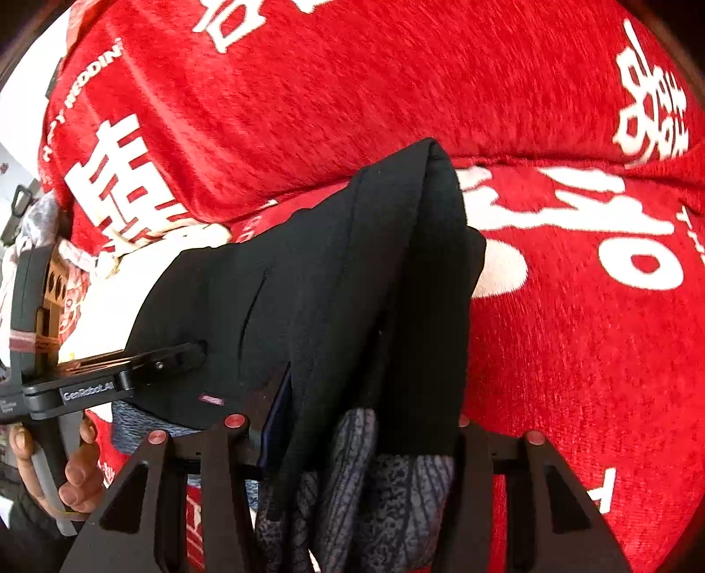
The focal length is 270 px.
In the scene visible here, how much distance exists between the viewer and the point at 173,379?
0.16 meters

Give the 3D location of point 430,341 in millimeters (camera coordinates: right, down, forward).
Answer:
(28, 14, 86)

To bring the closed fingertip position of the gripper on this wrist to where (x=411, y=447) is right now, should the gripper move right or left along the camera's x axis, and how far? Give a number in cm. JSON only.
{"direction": "right", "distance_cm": 1.9}

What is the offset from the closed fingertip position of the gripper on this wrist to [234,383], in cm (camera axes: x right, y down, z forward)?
(-6.5, 1.1, 1.2)

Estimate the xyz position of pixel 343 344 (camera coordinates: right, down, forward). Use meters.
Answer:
(-0.001, 0.013, 0.082)

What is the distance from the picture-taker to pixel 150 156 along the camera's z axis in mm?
310

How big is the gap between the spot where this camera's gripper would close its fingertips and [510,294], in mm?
125

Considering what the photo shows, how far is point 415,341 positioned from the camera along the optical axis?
86 millimetres

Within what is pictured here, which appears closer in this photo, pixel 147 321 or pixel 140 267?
pixel 147 321

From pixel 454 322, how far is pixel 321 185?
29.1 cm

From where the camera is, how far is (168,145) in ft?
0.99

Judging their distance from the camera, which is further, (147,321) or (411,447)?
(147,321)

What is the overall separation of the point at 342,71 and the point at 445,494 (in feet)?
0.96

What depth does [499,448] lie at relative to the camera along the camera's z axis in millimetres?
68

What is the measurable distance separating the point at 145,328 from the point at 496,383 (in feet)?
0.85

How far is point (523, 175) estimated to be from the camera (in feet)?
0.72

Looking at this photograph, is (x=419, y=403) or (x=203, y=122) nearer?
(x=419, y=403)

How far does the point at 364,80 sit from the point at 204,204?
309 mm

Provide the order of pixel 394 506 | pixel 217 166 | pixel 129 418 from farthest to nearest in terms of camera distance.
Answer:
pixel 217 166, pixel 129 418, pixel 394 506

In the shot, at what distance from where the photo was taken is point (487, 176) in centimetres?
23.5

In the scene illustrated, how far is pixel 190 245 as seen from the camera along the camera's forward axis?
397 mm

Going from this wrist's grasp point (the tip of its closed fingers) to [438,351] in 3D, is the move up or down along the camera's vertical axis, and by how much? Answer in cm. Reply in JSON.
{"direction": "up", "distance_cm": 2.0}

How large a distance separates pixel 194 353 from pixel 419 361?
146mm

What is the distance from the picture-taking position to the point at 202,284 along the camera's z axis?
194 millimetres

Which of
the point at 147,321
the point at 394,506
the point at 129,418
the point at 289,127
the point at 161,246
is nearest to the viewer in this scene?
the point at 394,506

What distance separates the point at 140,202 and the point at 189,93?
0.843ft

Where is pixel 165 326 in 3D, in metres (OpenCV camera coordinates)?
(-0.142, 0.021, 0.179)
